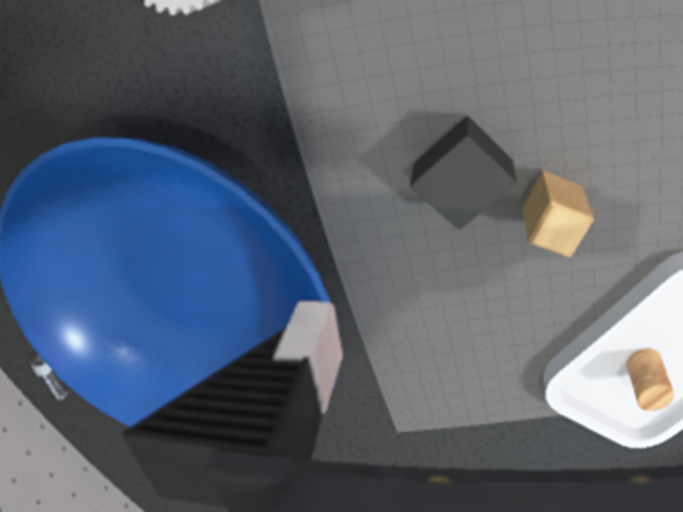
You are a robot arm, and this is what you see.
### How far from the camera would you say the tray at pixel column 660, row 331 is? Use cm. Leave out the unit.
25.0

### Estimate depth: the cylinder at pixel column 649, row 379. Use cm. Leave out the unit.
24.0

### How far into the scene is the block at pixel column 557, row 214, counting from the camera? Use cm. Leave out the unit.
19.8

